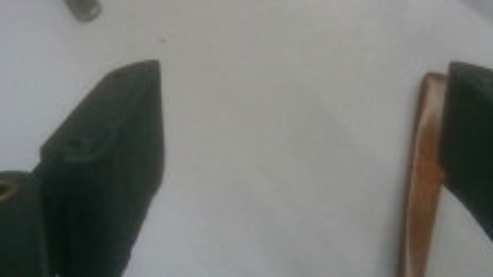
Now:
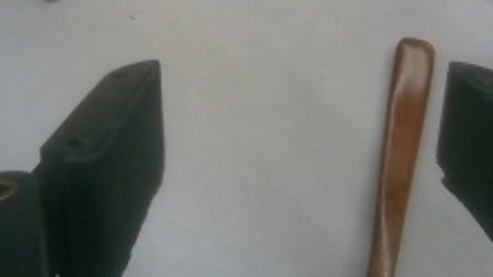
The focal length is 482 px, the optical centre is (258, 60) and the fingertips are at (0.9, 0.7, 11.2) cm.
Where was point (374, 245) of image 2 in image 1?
out of view
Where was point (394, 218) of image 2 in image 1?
[419, 250]
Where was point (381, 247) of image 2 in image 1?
out of view
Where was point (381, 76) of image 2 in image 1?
[405, 109]
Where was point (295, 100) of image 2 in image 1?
[319, 129]
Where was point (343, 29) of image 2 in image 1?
[369, 61]
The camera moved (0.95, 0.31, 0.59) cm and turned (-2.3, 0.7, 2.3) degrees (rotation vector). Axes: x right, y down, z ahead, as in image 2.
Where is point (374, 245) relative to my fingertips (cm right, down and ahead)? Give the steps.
In image 1: out of view, so can't triangulate
Estimated depth ≈ 16.7 cm
Right of the camera = (x − centre x) × depth / focal length = (374 − 258) × 16.7 / 482 = 4.0 cm
Down from the camera = (y − centre y) × depth / focal length = (245 − 60) × 16.7 / 482 = 6.4 cm
From the fingertips = (right, down, depth) − fingertips = (4.0, 6.4, 16.7) − (0.9, 0.7, 11.2) = (3.1, 5.7, 5.5) cm
Between the fingers? no
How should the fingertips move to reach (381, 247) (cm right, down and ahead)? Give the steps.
In image 1: out of view, so can't triangulate
Estimated depth ≈ 16.5 cm
Right of the camera = (x − centre x) × depth / focal length = (381 − 258) × 16.5 / 482 = 4.2 cm
Down from the camera = (y − centre y) × depth / focal length = (247 − 60) × 16.5 / 482 = 6.4 cm
From the fingertips = (right, down, depth) − fingertips = (4.2, 6.4, 16.5) − (0.9, 0.7, 11.2) = (3.3, 5.7, 5.3) cm
Between the fingers? no
